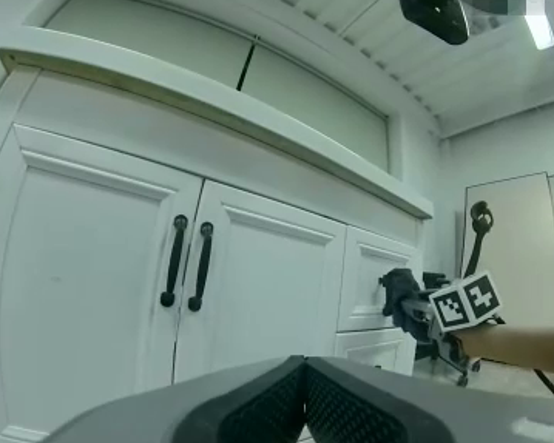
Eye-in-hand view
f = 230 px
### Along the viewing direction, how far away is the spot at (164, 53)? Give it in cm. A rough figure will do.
145 centimetres.

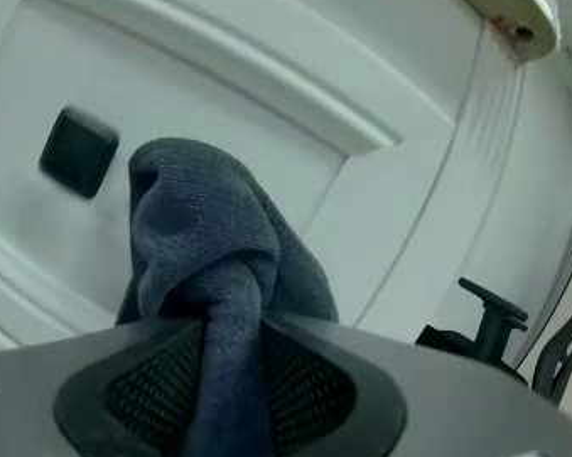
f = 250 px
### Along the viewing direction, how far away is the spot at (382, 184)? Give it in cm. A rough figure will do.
12 centimetres.

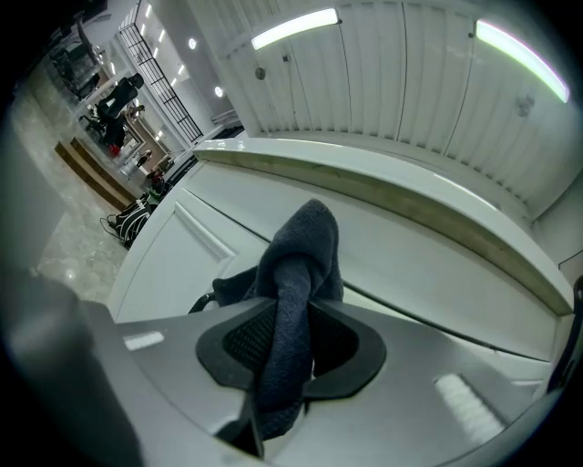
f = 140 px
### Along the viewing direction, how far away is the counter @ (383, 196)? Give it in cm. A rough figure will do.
12 centimetres.

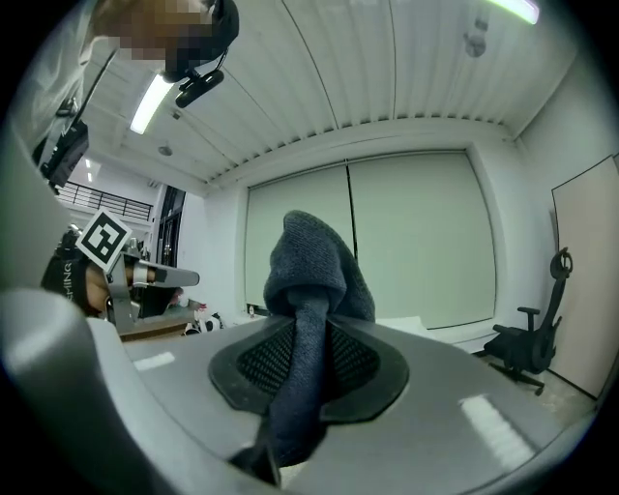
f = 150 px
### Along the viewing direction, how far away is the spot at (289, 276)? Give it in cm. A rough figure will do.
9 centimetres.

